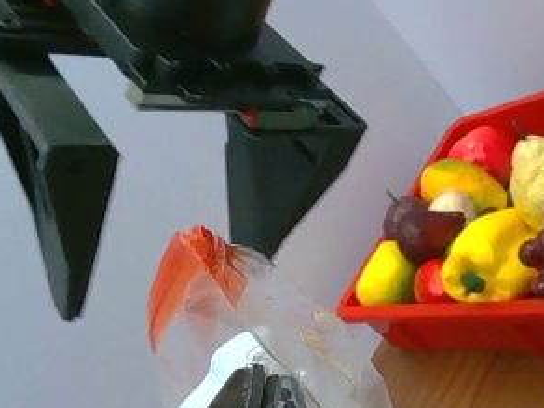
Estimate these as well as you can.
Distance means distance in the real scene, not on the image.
The spot at <58, 12> and the spot at <181, 49> sit about 6 centimeters from each other.
As the crow flies, the spot at <105, 272> to the spot at <535, 278> is 37 centimeters.
Between the spot at <362, 243> and the spot at <58, 12>, the one lying at greater depth is the spot at <362, 243>.
The distance from the camera to the spot at <105, 272> is 65 centimeters.
